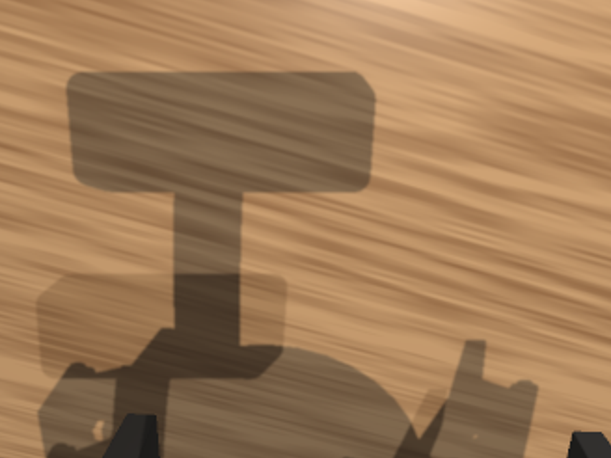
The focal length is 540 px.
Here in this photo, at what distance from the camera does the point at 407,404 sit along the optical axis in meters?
0.189

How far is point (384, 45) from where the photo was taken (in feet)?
0.461

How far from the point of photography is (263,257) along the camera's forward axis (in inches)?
6.61

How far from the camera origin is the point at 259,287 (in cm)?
17.2

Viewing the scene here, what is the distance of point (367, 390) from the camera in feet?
0.613

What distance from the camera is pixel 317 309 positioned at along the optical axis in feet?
0.574

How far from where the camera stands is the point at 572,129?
0.484 ft

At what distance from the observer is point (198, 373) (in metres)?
0.187

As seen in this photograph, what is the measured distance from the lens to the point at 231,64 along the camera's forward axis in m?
0.144
